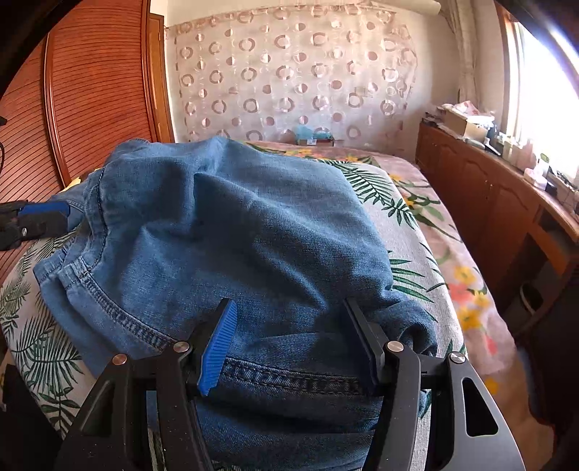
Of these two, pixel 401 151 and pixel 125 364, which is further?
pixel 401 151

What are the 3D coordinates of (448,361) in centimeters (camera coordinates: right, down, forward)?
(5.9, 4.1, 6.1)

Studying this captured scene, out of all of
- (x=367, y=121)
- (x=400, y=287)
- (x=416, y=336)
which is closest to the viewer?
(x=416, y=336)

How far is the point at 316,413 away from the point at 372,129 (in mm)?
2113

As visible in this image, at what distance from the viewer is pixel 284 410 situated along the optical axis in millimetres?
81

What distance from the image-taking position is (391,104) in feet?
5.013

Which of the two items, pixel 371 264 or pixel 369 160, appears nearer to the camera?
pixel 371 264

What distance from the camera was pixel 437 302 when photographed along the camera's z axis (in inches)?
5.18

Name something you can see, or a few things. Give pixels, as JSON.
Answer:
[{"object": "wooden cabinet", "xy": [489, 203]}]

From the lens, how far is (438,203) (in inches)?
33.07

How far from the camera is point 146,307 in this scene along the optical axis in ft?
0.382

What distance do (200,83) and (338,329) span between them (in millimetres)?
2355

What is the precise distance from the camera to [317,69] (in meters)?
1.473

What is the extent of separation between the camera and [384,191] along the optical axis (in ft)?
0.835

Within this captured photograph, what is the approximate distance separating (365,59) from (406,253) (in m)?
2.041

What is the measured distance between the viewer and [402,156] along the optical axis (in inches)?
70.90

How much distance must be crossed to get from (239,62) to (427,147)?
1777mm

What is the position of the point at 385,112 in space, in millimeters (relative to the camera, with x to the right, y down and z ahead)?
(853, -1189, 1588)
